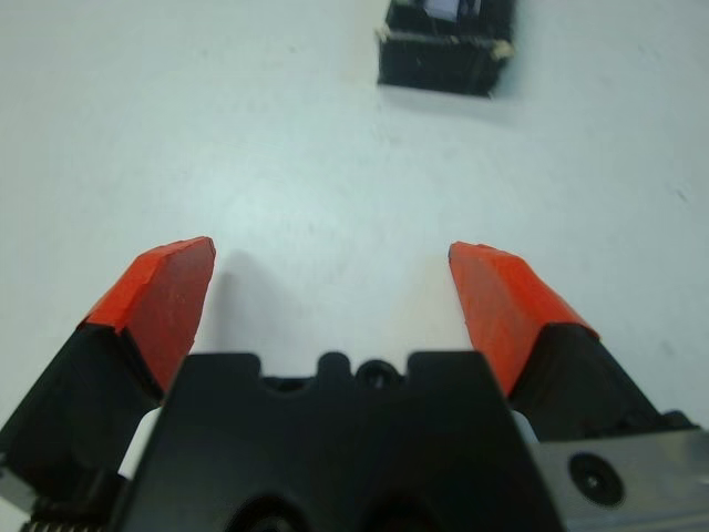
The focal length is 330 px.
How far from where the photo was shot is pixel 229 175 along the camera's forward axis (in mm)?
150

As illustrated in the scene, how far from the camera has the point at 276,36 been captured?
0.616 feet

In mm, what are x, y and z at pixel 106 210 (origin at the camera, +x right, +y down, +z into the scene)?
(-100, -31, 146)

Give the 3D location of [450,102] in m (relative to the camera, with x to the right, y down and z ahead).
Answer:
(0.056, -0.086, 0.161)

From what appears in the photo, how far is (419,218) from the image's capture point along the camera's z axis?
0.137 m

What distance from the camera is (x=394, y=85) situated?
167 mm

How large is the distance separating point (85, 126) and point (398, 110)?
157 mm

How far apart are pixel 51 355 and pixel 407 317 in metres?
0.132

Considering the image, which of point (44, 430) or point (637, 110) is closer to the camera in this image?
point (44, 430)

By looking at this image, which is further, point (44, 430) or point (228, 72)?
point (228, 72)

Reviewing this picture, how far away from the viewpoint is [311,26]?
189 mm

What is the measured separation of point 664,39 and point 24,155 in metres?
0.344

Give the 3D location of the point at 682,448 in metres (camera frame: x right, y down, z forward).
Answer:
(0.051, 0.025, 0.046)

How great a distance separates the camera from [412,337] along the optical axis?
11.8 cm

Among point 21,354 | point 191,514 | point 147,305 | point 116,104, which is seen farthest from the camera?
point 116,104

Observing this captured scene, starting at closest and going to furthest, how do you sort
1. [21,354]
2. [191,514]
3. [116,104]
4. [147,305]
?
[191,514]
[147,305]
[21,354]
[116,104]

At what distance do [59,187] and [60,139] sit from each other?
3.2cm

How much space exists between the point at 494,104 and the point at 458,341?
0.118m

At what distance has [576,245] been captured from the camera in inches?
5.06

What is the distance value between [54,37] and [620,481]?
32.0 cm

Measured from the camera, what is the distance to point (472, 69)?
15.1 cm

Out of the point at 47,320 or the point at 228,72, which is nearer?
the point at 47,320

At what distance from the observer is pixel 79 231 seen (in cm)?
14.3
